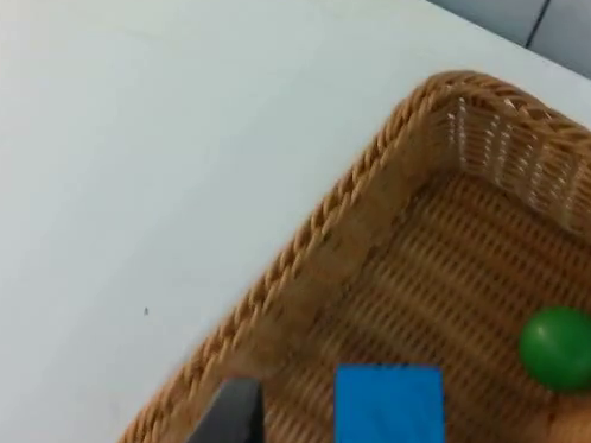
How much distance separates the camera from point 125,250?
44.4 cm

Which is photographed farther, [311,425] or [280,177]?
[280,177]

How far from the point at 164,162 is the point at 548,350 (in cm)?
25.4

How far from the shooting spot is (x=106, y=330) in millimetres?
428

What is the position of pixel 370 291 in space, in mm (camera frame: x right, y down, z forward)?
(43, 40, 415)

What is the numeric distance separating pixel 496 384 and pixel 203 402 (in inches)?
6.25

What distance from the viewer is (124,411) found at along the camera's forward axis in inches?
16.26

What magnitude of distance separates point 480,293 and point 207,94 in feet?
0.71

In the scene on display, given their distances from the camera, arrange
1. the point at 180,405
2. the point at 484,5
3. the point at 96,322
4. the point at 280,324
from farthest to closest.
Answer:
the point at 484,5 → the point at 96,322 → the point at 280,324 → the point at 180,405

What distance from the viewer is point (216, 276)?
0.44 meters

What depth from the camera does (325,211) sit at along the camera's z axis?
1.246ft

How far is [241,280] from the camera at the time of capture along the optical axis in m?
0.43

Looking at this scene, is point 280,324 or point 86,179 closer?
point 280,324

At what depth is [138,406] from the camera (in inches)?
16.27

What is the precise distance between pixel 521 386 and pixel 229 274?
0.581 feet

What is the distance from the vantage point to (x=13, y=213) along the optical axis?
45.6cm

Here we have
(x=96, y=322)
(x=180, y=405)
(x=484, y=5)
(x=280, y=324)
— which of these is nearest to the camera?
(x=180, y=405)

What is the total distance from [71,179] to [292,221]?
0.14 metres

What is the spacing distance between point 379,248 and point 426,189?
0.156ft

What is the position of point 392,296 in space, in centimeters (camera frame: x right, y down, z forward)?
(5.5, 4.3, 41.3)

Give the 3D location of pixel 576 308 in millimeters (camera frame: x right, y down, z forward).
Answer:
(145, 45, 377)

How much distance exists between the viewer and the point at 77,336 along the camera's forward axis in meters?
0.43

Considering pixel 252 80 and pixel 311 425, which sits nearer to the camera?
pixel 311 425
